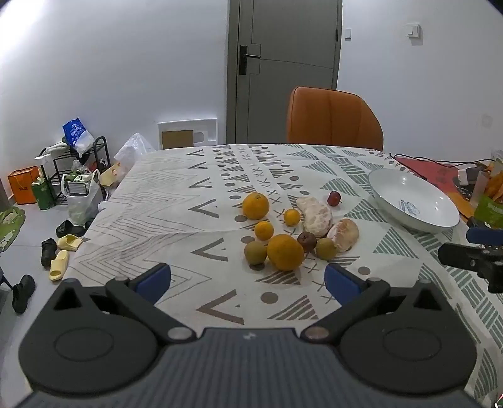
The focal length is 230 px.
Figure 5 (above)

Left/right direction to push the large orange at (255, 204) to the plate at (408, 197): right.
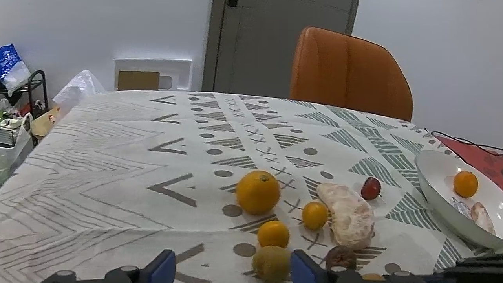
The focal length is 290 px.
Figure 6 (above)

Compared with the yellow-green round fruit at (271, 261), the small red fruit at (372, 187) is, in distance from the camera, farther.
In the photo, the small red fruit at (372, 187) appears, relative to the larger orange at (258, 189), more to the right.
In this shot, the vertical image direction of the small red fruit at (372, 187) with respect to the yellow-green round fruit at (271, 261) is up.
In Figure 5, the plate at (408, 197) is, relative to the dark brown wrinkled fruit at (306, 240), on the right.
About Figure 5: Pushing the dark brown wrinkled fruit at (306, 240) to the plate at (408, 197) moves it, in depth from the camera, farther
